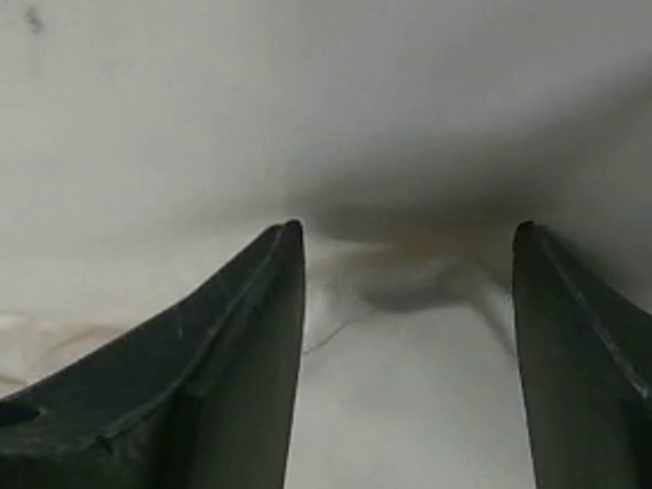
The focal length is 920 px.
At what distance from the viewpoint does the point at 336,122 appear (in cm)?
15.8

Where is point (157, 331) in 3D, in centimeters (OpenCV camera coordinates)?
(-1.8, 0.9, 10.2)

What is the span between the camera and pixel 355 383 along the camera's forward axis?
19.5 centimetres

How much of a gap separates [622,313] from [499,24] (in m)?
0.057

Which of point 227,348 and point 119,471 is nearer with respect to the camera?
point 119,471

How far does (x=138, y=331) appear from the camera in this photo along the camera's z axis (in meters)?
0.103

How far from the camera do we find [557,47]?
13.9cm

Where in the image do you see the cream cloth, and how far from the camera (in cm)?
(1,98), 18.2 cm

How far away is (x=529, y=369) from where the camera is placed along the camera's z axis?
0.127 metres

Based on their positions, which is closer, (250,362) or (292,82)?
(250,362)

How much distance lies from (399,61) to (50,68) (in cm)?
6.8

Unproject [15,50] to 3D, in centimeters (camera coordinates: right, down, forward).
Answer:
(-5.8, -3.7, 17.6)

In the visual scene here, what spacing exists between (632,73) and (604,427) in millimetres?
75

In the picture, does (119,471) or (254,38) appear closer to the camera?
(119,471)

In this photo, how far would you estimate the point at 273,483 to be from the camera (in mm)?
121

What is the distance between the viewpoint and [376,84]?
0.500 ft

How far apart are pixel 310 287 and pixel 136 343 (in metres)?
0.088

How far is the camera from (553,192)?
15.3cm
